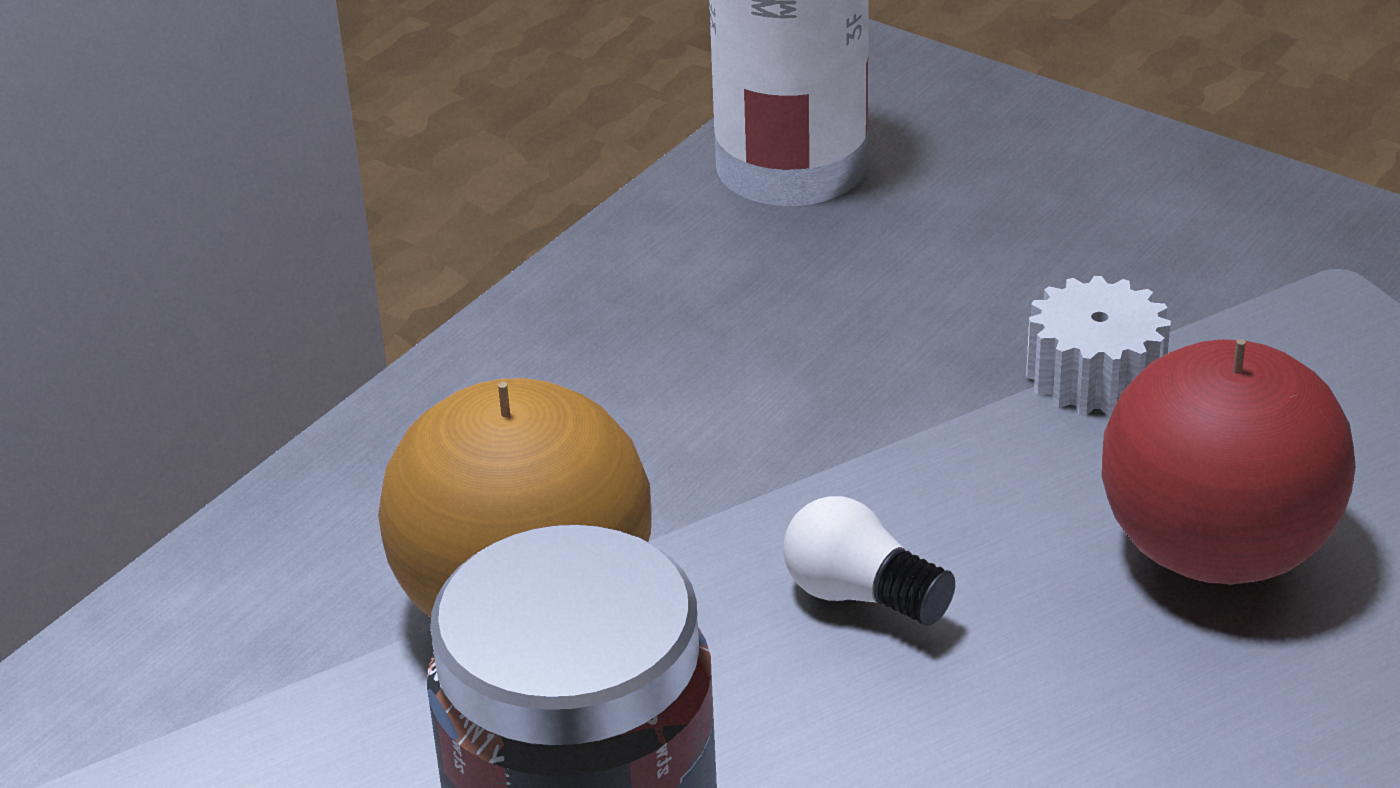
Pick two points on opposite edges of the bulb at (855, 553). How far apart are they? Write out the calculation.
Real size ≈ 4.9 cm
Endpoints: (785, 535), (954, 579)
Apparent size = sqrt((954 - 785)^2 + (579 - 535)^2) = 175 px
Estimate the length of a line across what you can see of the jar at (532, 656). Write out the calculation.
Real size ≈ 6.5 cm
Endpoints: (432, 656), (710, 656)
Apparent size = 710 - 432 = 278 px
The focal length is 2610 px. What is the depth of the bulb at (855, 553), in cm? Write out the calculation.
Depth = focal length * real size / apparent size = 2610 * 4.9 / 175 = 73.1 cm
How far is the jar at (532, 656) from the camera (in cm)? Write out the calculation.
Depth = focal length * real size / apparent size = 2610 * 6.5 / 278 = 61.0 cm
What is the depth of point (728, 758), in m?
0.699
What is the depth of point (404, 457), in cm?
71.0
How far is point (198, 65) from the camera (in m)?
1.153
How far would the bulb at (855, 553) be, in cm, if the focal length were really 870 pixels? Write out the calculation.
Depth = focal length * real size / apparent size = 870 * 4.9 / 175 = 24.4 cm
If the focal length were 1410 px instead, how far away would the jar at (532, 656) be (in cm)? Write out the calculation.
Depth = focal length * real size / apparent size = 1410 * 6.5 / 278 = 33.0 cm
